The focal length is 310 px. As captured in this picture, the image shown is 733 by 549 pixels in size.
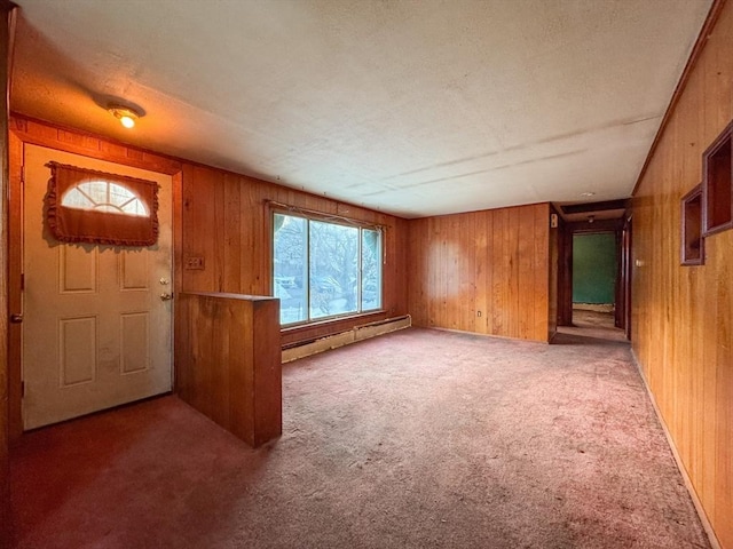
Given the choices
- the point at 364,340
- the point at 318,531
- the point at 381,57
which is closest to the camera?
the point at 318,531

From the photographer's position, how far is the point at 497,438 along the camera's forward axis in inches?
82.3

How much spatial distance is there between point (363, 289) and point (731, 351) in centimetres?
450

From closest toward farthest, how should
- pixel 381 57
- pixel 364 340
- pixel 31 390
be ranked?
pixel 381 57
pixel 31 390
pixel 364 340

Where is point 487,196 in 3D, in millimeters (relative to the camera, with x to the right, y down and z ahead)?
(1740, -1130, 4473)

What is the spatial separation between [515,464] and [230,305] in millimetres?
2081

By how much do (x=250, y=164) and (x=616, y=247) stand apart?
7215 mm

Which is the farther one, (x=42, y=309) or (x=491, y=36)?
(x=42, y=309)

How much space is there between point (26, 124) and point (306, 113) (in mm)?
1997

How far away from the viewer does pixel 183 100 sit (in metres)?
2.00

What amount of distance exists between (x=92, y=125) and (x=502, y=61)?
2878mm

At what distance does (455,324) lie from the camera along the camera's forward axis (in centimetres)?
577

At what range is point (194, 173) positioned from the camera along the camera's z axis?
3143mm

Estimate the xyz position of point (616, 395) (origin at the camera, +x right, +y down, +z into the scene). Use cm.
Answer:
(224, 108, 279)

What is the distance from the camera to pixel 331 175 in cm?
355

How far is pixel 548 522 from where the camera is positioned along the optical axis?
1.39 metres

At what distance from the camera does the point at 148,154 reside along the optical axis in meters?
2.82

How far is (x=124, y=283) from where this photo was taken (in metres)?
2.67

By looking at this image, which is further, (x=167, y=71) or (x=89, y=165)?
(x=89, y=165)

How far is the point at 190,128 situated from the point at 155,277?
4.49 feet

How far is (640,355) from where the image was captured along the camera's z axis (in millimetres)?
3455

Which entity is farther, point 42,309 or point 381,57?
point 42,309

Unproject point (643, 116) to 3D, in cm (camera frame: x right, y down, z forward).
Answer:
(193, -111, 217)
